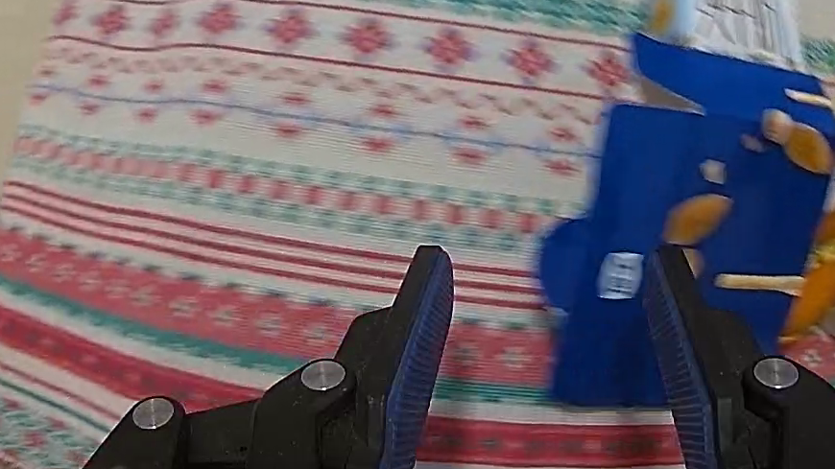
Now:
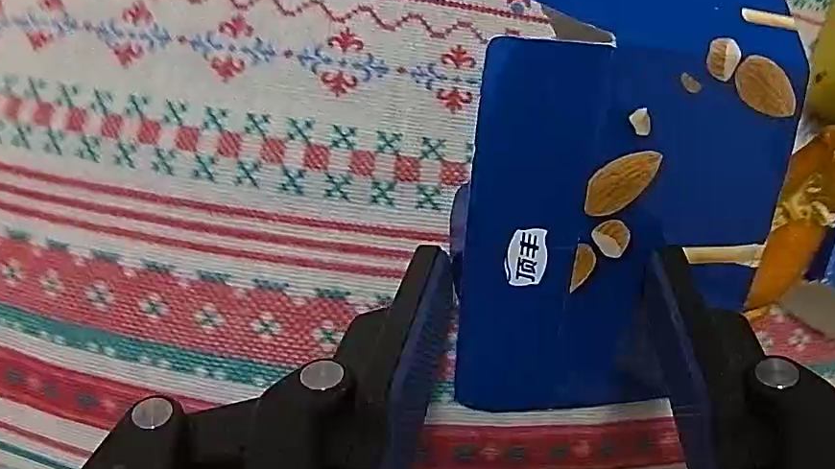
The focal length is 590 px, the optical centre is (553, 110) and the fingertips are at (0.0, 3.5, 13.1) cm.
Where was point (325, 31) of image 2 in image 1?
[455, 114]
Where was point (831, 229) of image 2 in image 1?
out of view
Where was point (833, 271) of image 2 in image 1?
out of view
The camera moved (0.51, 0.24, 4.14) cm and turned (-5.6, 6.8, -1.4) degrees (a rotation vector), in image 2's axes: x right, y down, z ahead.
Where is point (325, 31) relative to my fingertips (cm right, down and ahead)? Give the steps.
Same point in image 1: (455, 114)
Lens distortion: too large to triangulate
Estimated depth ≈ 14.3 cm
Right of the camera ≈ -5.9 cm
Down from the camera ≈ -2.0 cm
Offset = (right, down, depth) − fingertips = (-5.9, -2.0, 14.3) − (0.0, 3.5, 13.1) = (-5.9, -5.5, 1.2) cm
Between the fingers? no
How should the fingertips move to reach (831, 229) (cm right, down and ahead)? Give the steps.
Same point in image 1: out of view, so can't triangulate
Estimated depth ≈ 14.4 cm
Right of the camera ≈ 7.5 cm
Down from the camera ≈ 3.2 cm
Offset = (right, down, depth) − fingertips = (7.5, 3.2, 14.4) − (0.0, 3.5, 13.1) = (7.5, -0.3, 1.3) cm
Between the fingers? no
